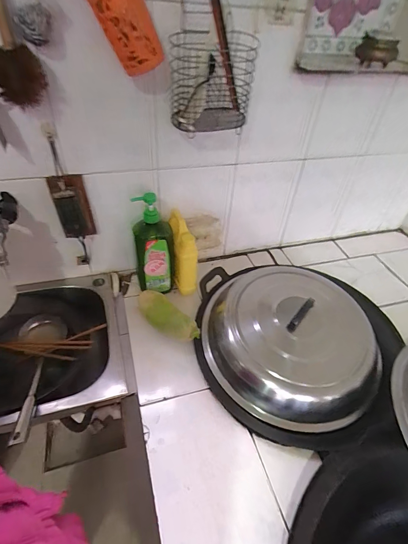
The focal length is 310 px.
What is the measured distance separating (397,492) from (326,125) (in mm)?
825

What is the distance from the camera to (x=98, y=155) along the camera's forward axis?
0.667 m

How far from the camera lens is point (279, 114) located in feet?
2.405

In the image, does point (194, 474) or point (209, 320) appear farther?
point (209, 320)

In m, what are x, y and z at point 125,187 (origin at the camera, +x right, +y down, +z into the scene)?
(-0.186, -0.200, 0.732)

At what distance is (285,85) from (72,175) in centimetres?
51.4

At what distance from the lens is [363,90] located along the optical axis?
767 mm

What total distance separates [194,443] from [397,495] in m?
0.375

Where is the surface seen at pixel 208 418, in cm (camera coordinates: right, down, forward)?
(0.9, 29.3, 61.5)

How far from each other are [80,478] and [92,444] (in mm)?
148

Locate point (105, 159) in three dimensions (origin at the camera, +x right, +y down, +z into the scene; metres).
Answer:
(-0.216, -0.249, 0.678)

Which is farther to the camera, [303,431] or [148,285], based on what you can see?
[148,285]

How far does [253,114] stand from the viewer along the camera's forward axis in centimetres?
68.7

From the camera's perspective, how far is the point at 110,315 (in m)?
0.834

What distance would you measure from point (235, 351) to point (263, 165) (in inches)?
19.18

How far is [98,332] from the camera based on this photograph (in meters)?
0.743

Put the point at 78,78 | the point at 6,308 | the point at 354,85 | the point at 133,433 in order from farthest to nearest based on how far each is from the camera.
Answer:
the point at 133,433 → the point at 354,85 → the point at 6,308 → the point at 78,78

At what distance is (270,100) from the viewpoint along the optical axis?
694 millimetres

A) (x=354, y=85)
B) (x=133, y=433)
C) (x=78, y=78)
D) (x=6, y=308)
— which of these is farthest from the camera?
(x=133, y=433)

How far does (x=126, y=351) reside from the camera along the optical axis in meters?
0.835

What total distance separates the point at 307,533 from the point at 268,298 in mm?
442

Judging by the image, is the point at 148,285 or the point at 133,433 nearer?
the point at 148,285

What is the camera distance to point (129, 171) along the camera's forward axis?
2.335ft
